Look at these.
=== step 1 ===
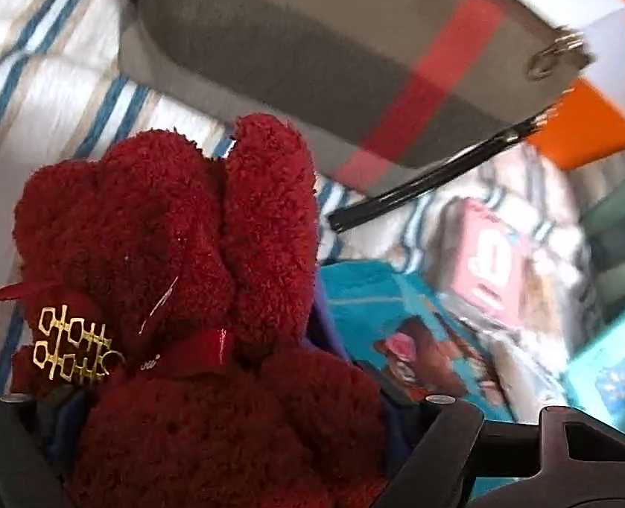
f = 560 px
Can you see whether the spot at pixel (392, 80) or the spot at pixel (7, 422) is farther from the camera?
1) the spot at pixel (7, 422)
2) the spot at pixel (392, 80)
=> 2) the spot at pixel (392, 80)
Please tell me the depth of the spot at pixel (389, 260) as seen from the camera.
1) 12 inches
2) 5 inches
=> 1) 12 inches
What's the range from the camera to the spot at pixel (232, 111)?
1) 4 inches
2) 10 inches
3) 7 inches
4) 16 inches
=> 2) 10 inches
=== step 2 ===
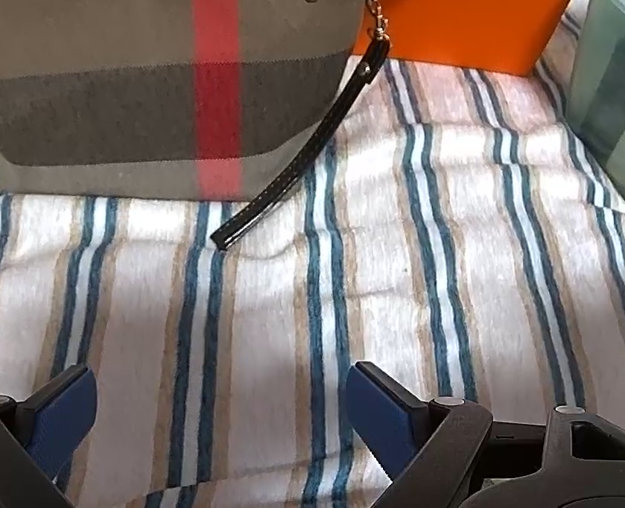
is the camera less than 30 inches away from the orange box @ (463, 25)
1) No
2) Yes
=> 2) Yes
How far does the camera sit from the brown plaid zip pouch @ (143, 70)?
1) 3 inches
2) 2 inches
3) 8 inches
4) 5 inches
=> 3) 8 inches
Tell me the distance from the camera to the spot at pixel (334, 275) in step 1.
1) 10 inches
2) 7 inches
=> 1) 10 inches
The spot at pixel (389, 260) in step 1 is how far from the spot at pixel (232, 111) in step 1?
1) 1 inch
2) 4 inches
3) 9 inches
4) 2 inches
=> 2) 4 inches
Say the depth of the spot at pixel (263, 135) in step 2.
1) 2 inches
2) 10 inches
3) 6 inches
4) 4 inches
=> 2) 10 inches
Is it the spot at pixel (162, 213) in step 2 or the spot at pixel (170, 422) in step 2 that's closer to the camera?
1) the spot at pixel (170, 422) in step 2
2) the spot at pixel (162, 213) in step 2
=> 1) the spot at pixel (170, 422) in step 2
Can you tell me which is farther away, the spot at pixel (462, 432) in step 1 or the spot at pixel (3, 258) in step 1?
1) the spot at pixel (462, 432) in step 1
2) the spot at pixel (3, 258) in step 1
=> 2) the spot at pixel (3, 258) in step 1
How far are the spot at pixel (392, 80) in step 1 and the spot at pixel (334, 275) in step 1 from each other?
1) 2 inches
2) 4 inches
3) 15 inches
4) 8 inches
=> 2) 4 inches
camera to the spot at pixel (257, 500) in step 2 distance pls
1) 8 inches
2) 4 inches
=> 1) 8 inches
